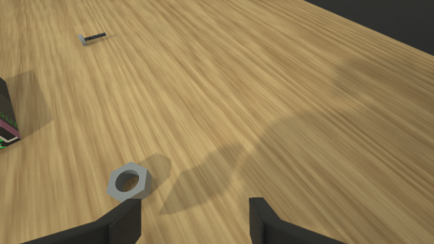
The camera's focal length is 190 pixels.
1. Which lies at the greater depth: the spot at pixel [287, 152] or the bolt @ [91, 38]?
the bolt @ [91, 38]
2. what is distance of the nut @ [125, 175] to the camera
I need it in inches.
5.6in
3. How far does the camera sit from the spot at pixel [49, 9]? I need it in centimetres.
34.2cm
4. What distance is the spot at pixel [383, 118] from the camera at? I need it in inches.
7.3in
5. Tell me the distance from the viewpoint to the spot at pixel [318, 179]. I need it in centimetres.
14.8cm
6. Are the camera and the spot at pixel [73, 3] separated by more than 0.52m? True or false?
false
